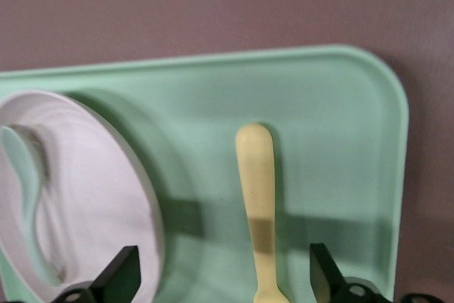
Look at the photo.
how far till the fingertips are even with the fork at 258,212
Answer: 1.4 centimeters
Fingertips to the plate at 83,188, what's the distance?
Options: 29.0 centimeters | 14.7 centimeters | 20.7 centimeters | 40.8 centimeters
Answer: 14.7 centimeters
gripper axis vs the fork at 258,212: inside 5 centimeters?
Options: No | Yes
Answer: Yes
